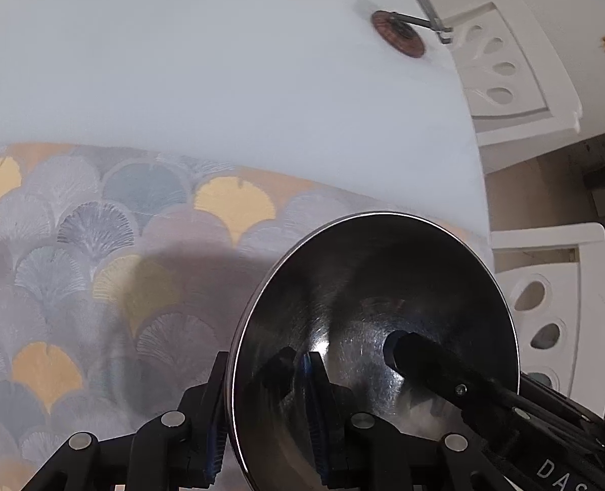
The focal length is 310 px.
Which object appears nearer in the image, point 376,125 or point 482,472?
point 482,472

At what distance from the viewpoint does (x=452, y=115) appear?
35.7 cm

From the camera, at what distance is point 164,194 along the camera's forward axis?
18.6 centimetres

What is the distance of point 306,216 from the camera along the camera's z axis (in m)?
0.224

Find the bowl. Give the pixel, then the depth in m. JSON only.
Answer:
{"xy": [373, 339], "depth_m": 0.135}

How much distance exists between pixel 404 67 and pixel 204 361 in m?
0.387

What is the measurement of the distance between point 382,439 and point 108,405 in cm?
17.2

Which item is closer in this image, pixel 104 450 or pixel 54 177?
pixel 104 450

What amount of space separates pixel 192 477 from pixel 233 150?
0.203 m

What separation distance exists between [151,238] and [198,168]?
0.057 meters

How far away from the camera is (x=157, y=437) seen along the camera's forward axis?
0.060m

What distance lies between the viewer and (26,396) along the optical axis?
0.124 metres

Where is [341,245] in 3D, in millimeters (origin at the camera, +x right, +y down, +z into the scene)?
(15, 0, 122)

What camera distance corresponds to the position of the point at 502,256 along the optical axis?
381 millimetres

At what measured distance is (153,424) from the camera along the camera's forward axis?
0.065m

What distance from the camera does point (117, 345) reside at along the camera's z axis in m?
0.159

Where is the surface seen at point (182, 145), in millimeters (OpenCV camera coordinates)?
(-82, -72, 200)

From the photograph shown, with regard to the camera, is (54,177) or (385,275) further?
(54,177)
